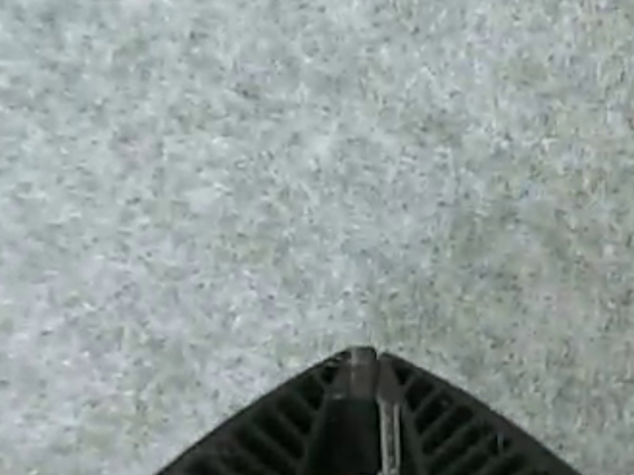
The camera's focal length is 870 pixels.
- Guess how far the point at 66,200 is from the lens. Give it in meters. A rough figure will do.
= 0.16
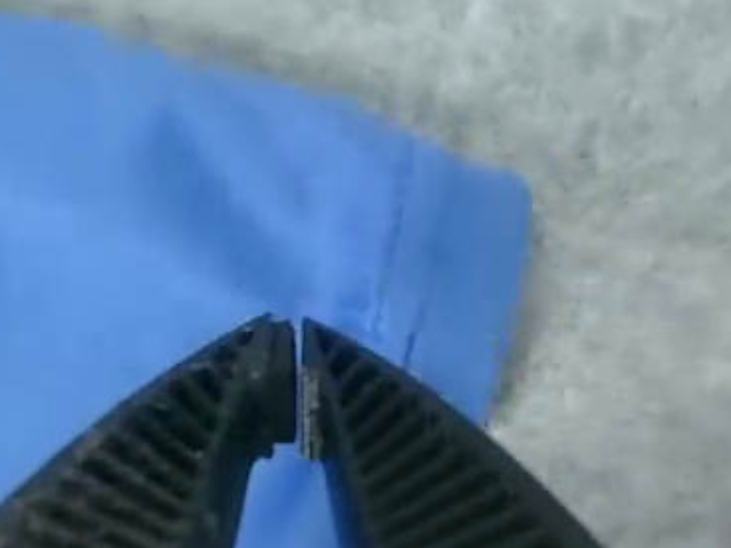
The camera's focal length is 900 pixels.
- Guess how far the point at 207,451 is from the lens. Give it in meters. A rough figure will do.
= 0.10
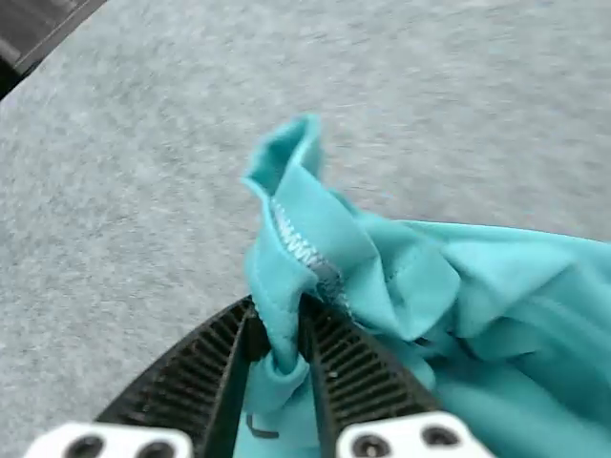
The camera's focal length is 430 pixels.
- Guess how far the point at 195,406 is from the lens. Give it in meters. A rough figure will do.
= 0.09
